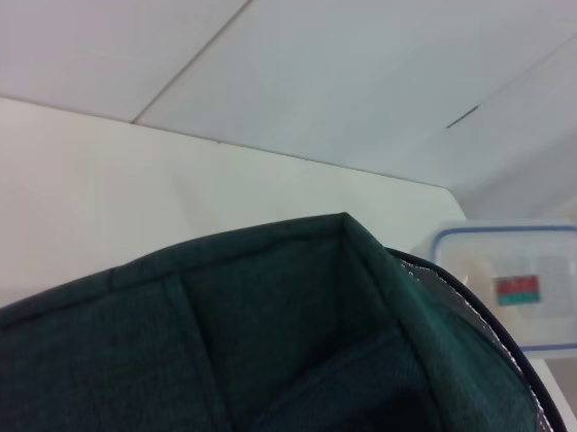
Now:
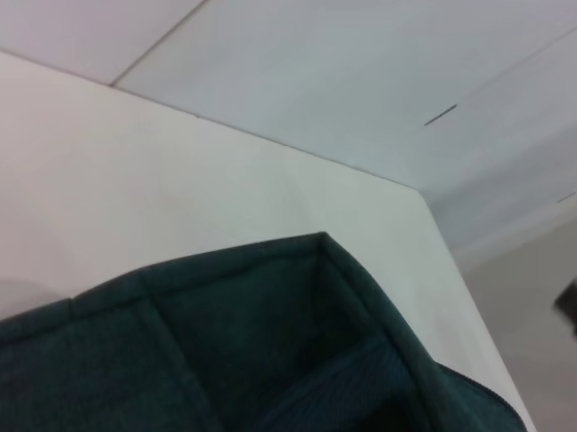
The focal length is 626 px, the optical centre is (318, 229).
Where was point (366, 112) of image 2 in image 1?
[384, 122]
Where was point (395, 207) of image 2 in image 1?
[422, 208]
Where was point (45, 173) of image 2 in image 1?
[73, 216]
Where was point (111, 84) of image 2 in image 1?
[133, 121]
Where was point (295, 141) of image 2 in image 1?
[316, 154]
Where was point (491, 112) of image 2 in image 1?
[514, 109]
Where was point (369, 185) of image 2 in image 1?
[395, 189]
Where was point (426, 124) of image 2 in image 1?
[447, 127]
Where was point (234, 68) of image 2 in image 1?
[249, 95]
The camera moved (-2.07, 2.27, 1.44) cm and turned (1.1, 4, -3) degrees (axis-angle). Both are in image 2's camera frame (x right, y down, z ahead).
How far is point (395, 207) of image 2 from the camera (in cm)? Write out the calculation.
In image 1: (422, 208)
Lens distortion: small
Without the rotation = (422, 208) rotated by (-1.1, -4, 3) degrees = (378, 224)
Shift in x = 378 - 395 = -17 px
Pixels from centre = 378 - 318 = 60 px
Depth = (focal length * move right - pixels from centre * move ahead) / shift = (626 * (-2.07) - 60 * 1.44) / (-17) = (-1295.82 - 86.4) / (-17) = -1382.22 / (-17) = 81.3 cm
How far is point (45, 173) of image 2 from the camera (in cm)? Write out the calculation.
In image 1: (73, 216)
Lens distortion: small
Without the rotation = (73, 216) rotated by (-1.1, -4, 3) degrees = (22, 213)
Shift in y = 213 - 173 = 40 px
Pixels from centre = 213 - 229 = -16 px
Depth = (focal length * move down - pixels from centre * move ahead) / shift = (626 * 2.27 - (-16) * 1.44) / 40 = (1421.02 - (-23.04)) / 40 = 1444.06 / 40 = 36.1 cm
